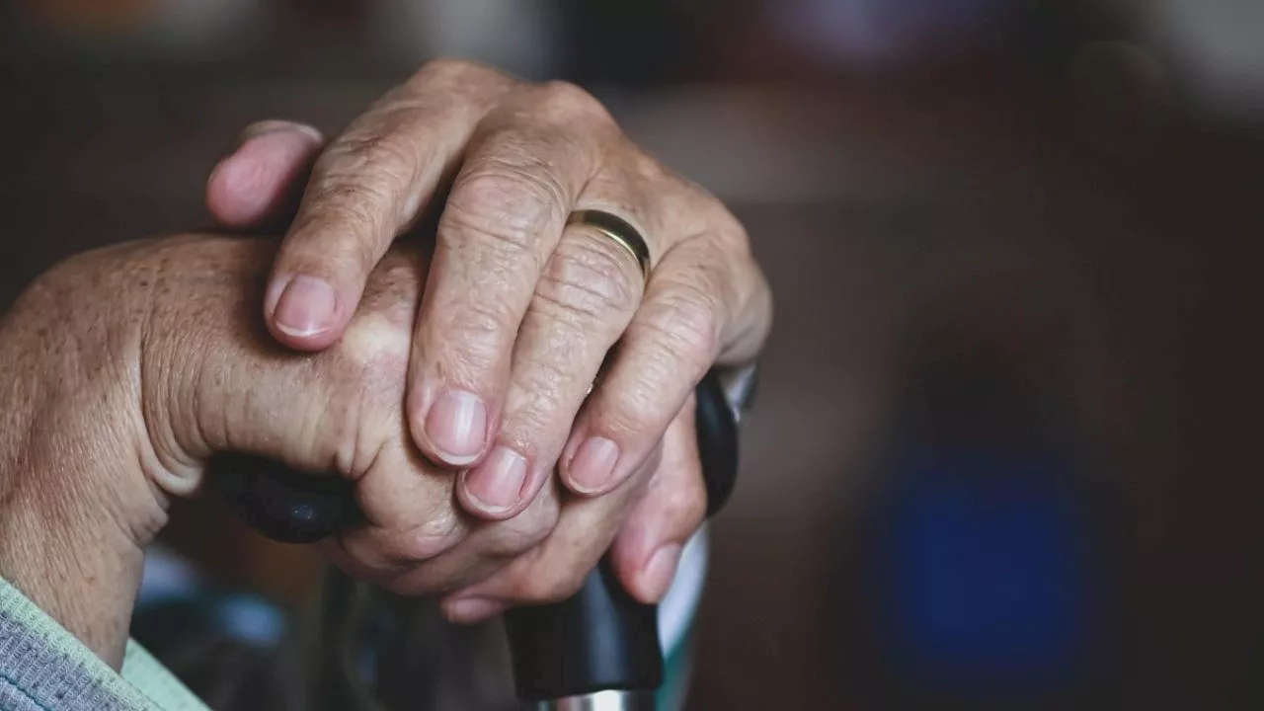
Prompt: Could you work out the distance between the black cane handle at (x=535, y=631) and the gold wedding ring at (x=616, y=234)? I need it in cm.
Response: 9.8 cm.

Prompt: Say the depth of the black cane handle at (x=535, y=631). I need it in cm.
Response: 47.3 cm.

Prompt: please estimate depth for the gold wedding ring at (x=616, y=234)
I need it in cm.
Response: 45.7 cm.

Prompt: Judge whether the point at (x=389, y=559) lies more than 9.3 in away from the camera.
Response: Yes.

